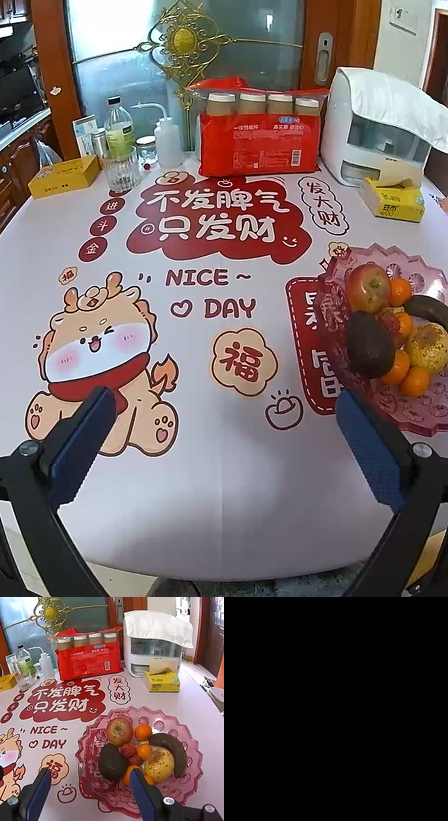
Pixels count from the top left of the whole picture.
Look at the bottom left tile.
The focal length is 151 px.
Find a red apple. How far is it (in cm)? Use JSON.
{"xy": [119, 730], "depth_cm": 32.4}
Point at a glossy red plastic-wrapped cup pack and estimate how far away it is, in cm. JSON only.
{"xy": [89, 662], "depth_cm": 60.3}
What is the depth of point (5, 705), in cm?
59.7
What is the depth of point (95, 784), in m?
0.271
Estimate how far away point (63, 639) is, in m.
0.533
